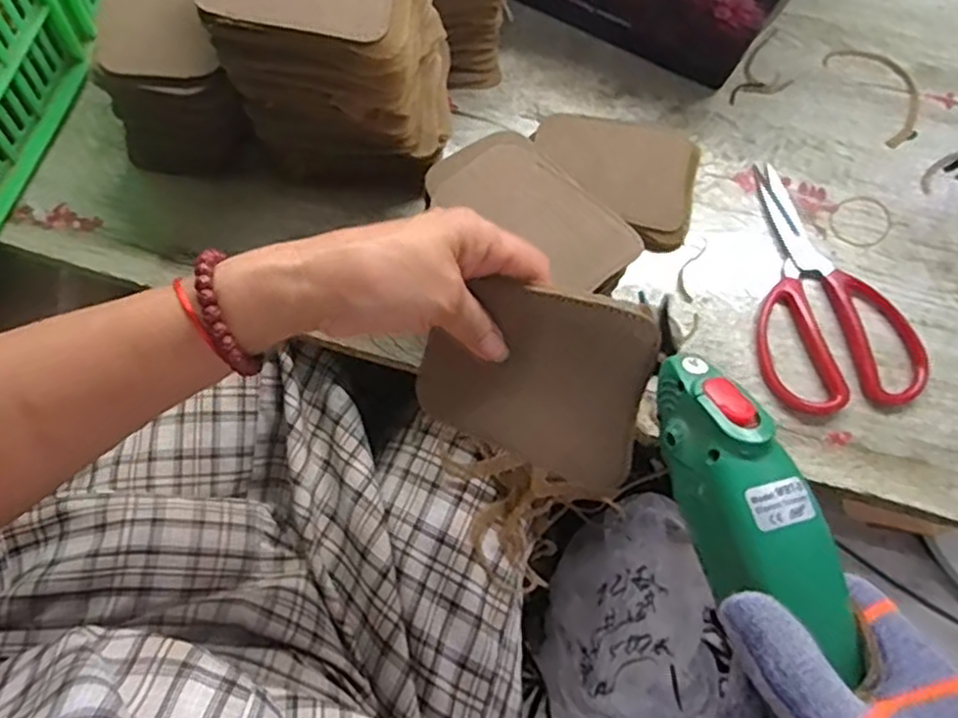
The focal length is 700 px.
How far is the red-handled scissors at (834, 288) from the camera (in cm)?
48.8
